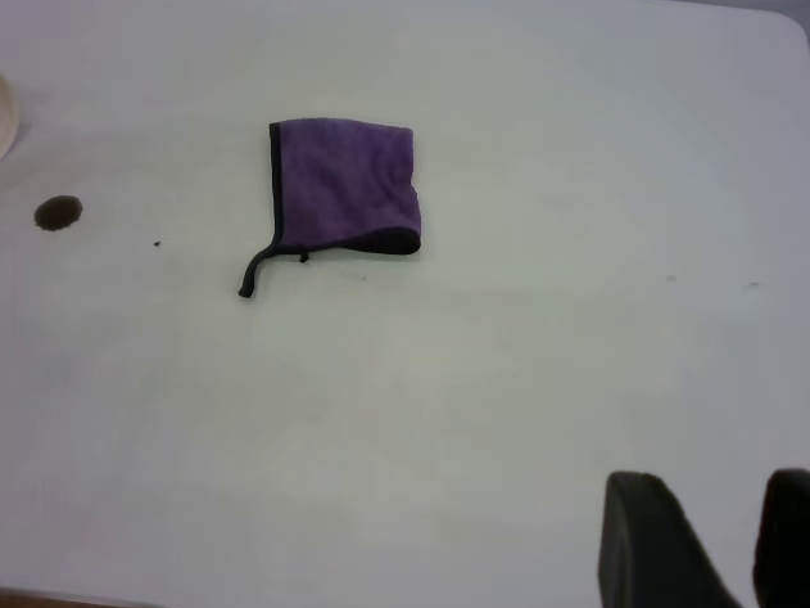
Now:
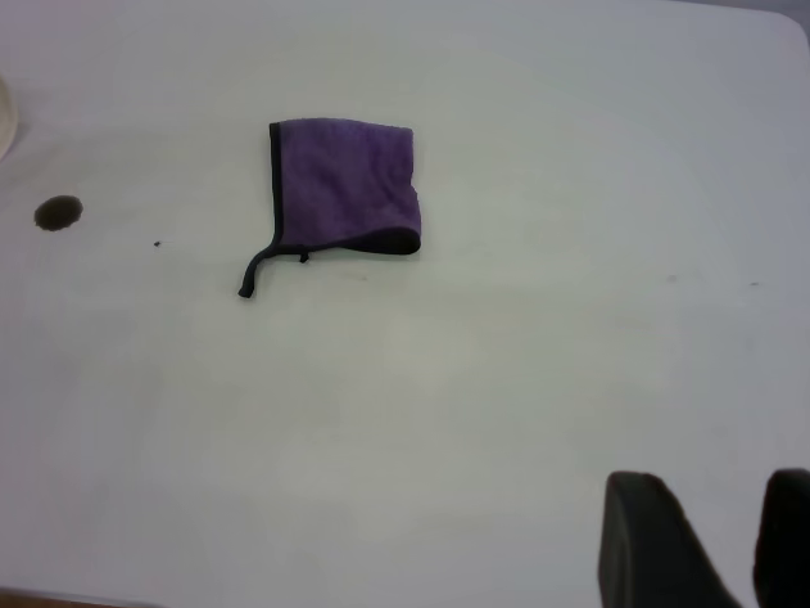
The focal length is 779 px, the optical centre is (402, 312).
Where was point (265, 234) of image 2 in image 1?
[264, 234]
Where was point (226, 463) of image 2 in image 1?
[225, 463]
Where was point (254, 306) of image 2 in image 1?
[254, 306]
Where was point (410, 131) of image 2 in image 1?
[410, 131]
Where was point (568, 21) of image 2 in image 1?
[568, 21]
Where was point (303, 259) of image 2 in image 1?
[303, 258]
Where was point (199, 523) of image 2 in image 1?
[198, 524]
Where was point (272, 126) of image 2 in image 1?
[272, 126]
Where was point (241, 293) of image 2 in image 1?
[241, 293]
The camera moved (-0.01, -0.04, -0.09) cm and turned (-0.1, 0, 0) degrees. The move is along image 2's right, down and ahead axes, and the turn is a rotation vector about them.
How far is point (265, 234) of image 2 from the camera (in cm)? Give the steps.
Match in image 1: (264, 234)
Lens distortion: small
With the camera's turn undone = (264, 234) rotated by (0.1, 0, 0) degrees = (264, 233)
Disparity in x = 264 - 265 = -1 px, too small to triangulate
Depth ≈ 57.0 cm
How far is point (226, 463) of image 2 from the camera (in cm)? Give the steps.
Match in image 1: (225, 463)
Lens distortion: small
With the camera's turn undone = (225, 463) rotated by (0.1, 0, 0) degrees = (225, 462)
Disparity in x = 225 - 226 = -1 px, too small to triangulate
Depth ≈ 48.5 cm
